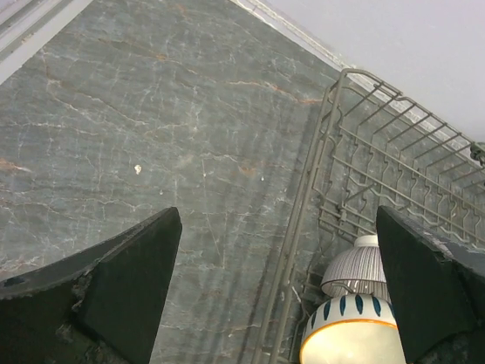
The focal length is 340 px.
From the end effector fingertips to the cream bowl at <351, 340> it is 22.7 cm.
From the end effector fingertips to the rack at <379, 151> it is 42.9 cm.
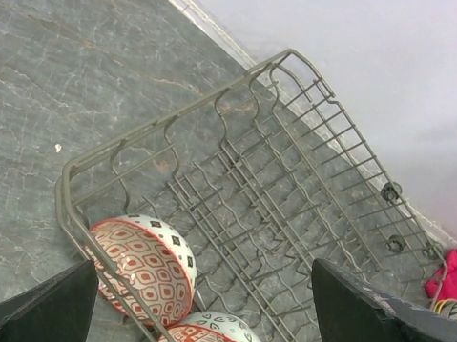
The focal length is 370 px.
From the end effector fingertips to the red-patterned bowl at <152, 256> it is 20.6 cm.
